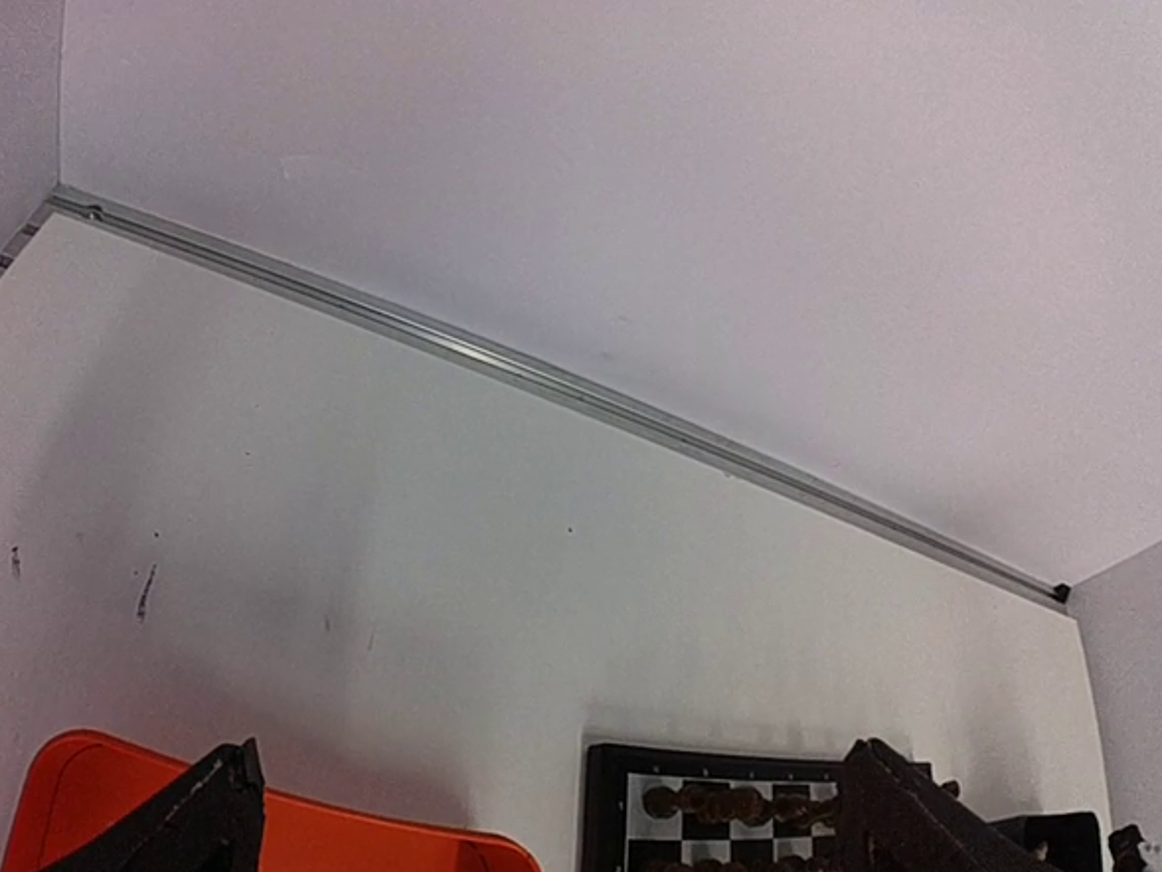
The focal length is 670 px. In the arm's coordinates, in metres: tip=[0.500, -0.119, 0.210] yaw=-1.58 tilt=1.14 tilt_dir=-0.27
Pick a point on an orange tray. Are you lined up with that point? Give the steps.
Orange tray: pixel (342, 869)
Spot straight below the gripper: (311, 828)
Error right in the image ≈ 0.014 m
Error up in the image ≈ -0.015 m
Image right, in the arm's axes = (cos(yaw), sin(yaw)) = (cos(-1.58), sin(-1.58)) = (-0.009, -1.000)
Image up, in the arm's axes = (-sin(yaw), cos(yaw)) = (1.000, -0.009)
Move = error right · image right + error up · image up = 0.014 · (-0.009, -1.000) + (-0.015) · (1.000, -0.009) = (-0.015, -0.014) m
New position = tip + move = (0.500, -0.119) + (-0.015, -0.014) = (0.485, -0.133) m
Distance to move = √((-0.015)² + (-0.014)²) = 0.021 m
Lined up (within 0.02 m)? 0.021 ≥ 0.02, so no
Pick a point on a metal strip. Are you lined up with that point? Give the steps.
Metal strip: pixel (220, 256)
Spot straight below the gripper: (311, 828)
Error right in the image ≈ -0.118 m
Error up in the image ≈ 0.302 m
Image right, in the arm's axes = (cos(yaw), sin(yaw)) = (cos(-1.58), sin(-1.58)) = (-0.009, -1.000)
Image up, in the arm's axes = (-sin(yaw), cos(yaw)) = (1.000, -0.009)
Move = error right · image right + error up · image up = -0.118 · (-0.009, -1.000) + 0.302 · (1.000, -0.009) = (0.303, 0.115) m
New position = tip + move = (0.500, -0.119) + (0.303, 0.115) = (0.803, -0.004) m
Distance to move = √(0.303² + 0.115²) = 0.324 m
Lined up (within 0.02 m)? 0.324 ≥ 0.02, so no
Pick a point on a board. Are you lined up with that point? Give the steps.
Board: pixel (623, 839)
Spot straight below the gripper: (311, 828)
Error right in the image ≈ 0.141 m
Error up in the image ≈ 0.005 m
Image right, in the arm's axes = (cos(yaw), sin(yaw)) = (cos(-1.58), sin(-1.58)) = (-0.009, -1.000)
Image up, in the arm's axes = (-sin(yaw), cos(yaw)) = (1.000, -0.009)
Move = error right · image right + error up · image up = 0.141 · (-0.009, -1.000) + 0.005 · (1.000, -0.009) = (0.004, -0.141) m
New position = tip + move = (0.500, -0.119) + (0.004, -0.141) = (0.504, -0.260) m
Distance to move = √(0.004² + (-0.141)²) = 0.141 m
Lined up (within 0.02 m)? 0.141 ≥ 0.02, so no
